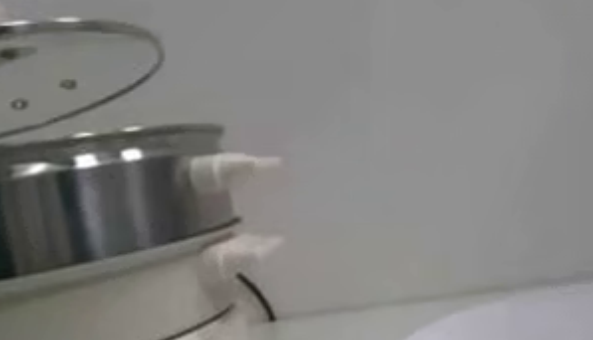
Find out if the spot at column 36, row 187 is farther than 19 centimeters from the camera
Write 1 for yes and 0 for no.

1

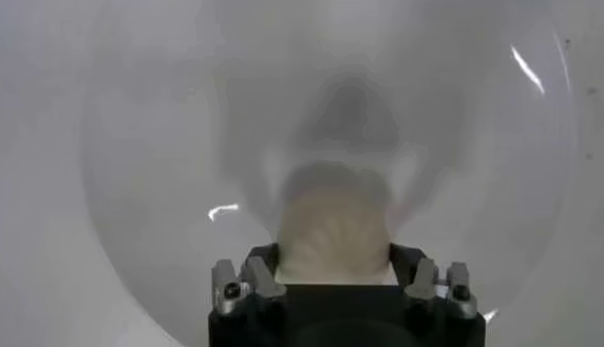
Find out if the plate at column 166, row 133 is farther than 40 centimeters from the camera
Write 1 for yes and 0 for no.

0

